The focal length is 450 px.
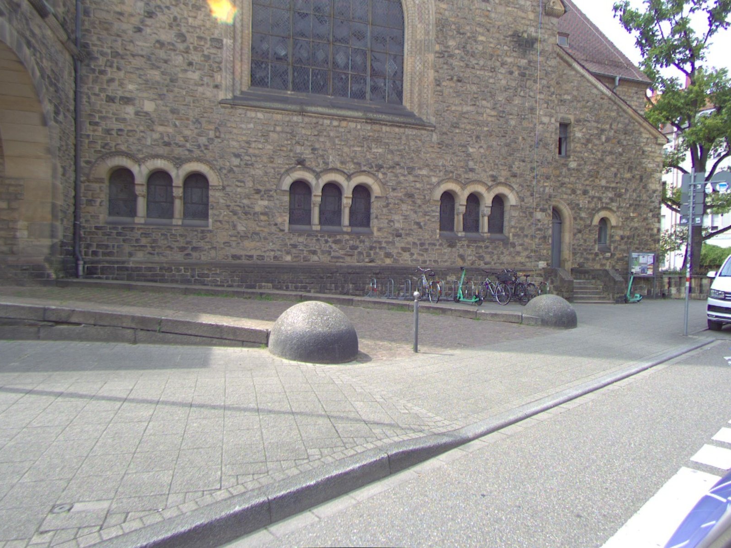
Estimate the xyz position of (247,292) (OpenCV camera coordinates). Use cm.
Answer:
(-312, 48, 1191)

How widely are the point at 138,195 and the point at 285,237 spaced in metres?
4.47

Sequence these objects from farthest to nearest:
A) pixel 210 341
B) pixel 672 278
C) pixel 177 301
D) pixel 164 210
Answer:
pixel 672 278 → pixel 164 210 → pixel 177 301 → pixel 210 341

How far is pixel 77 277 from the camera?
11762 millimetres

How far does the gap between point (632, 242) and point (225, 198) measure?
55.2 ft

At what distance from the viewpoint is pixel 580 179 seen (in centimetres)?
1883

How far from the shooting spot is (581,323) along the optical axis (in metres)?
11.2

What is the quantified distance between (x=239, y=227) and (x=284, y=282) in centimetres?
218

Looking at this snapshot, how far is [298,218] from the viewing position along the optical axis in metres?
14.9

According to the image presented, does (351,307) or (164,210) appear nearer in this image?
(351,307)

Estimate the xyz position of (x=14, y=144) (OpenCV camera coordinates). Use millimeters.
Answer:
(-8407, -2977, 10659)

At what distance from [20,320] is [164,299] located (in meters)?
3.79

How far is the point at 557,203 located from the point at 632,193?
3.67m

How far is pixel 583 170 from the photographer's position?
18888mm

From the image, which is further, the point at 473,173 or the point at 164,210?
the point at 473,173

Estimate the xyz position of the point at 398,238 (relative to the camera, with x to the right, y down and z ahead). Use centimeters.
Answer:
(114, -117, 1552)

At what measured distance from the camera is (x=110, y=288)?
1144cm

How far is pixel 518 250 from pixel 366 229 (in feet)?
19.2

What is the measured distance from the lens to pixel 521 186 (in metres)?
16.8

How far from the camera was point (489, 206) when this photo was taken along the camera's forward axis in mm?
16551

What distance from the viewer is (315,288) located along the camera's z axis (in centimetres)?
1460

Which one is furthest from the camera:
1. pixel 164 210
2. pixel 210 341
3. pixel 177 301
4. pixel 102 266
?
pixel 164 210

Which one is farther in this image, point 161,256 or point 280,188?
point 280,188
